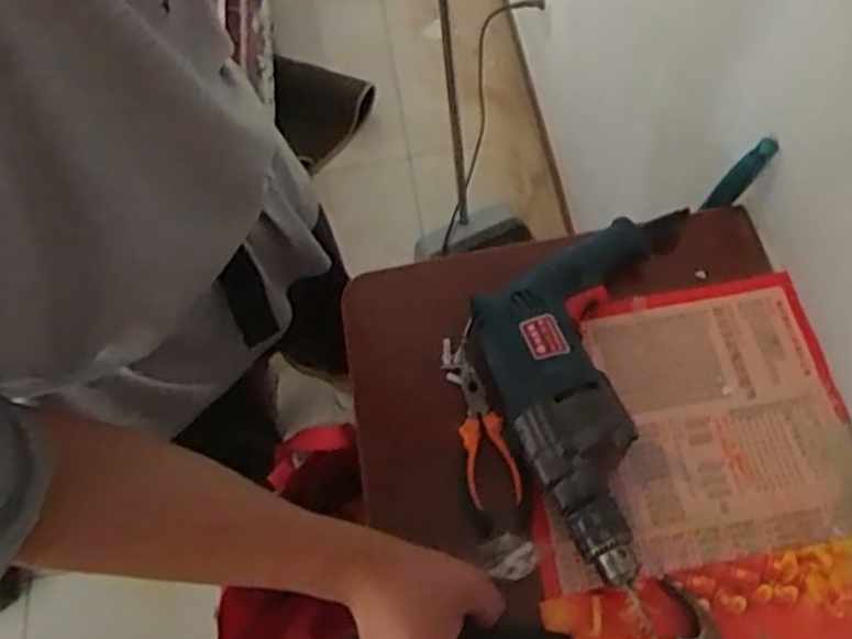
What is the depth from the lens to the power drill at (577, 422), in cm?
64.3
